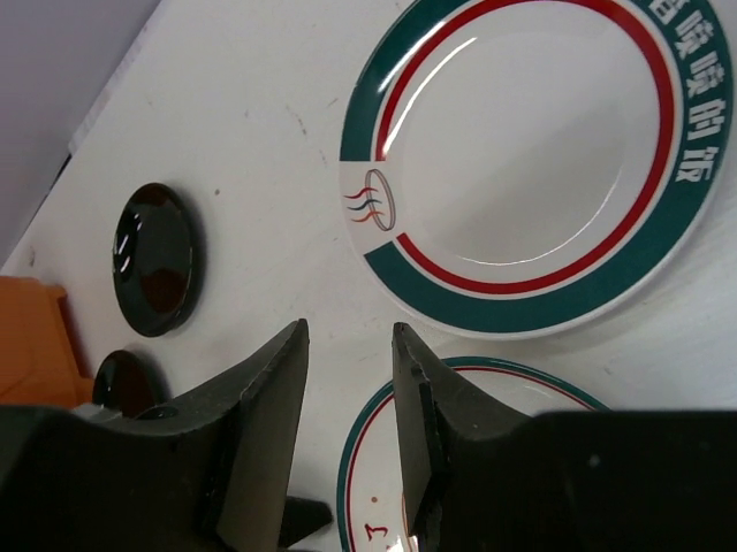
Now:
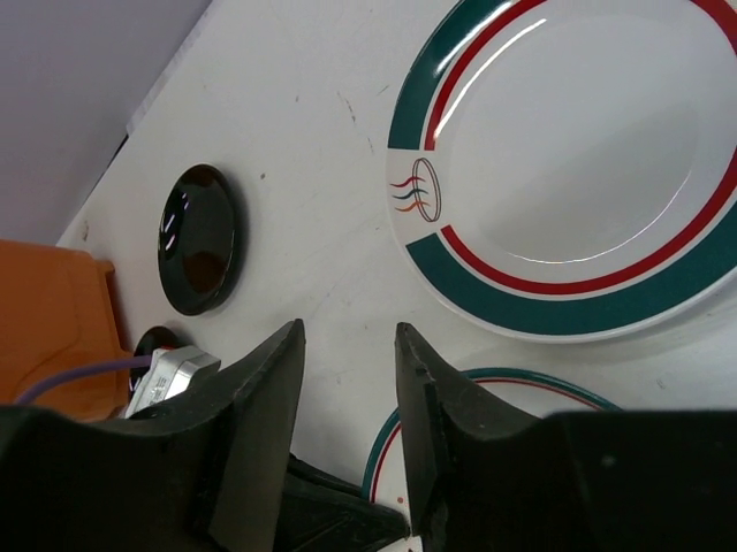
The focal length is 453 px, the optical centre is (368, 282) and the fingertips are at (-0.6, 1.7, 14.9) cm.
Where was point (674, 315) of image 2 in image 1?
[614, 307]
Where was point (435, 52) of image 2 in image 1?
[379, 68]
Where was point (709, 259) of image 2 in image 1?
[641, 253]
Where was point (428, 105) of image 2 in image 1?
[376, 118]
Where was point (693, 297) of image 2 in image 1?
[629, 289]
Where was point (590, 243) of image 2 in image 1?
[533, 243]
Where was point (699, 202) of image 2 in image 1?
[629, 200]
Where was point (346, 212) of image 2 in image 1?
[303, 224]
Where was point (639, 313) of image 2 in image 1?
[582, 307]
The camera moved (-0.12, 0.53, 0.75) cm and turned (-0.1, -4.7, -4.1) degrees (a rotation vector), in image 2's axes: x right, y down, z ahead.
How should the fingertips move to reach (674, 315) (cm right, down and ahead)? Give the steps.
In image 1: (614, 307)
Lens distortion: small, but the parallax is too slight for a reliable depth
Estimated depth ≈ 17.8 cm
Right of the camera ≈ 12.2 cm
Down from the camera ≈ 1.3 cm
Offset = (right, down, depth) − fingertips = (12.2, 1.3, 17.8) − (-0.6, 1.7, 14.9) = (12.8, -0.4, 2.9) cm
Would the fingertips close on that exact spot? no
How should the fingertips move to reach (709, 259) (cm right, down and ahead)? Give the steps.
In image 1: (641, 253)
Lens distortion: small, but the parallax is too slight for a reliable depth
Estimated depth ≈ 17.5 cm
Right of the camera ≈ 13.4 cm
Down from the camera ≈ -0.9 cm
Offset = (right, down, depth) − fingertips = (13.4, -0.9, 17.5) − (-0.6, 1.7, 14.9) = (14.0, -2.6, 2.6) cm
Would the fingertips close on that exact spot? no
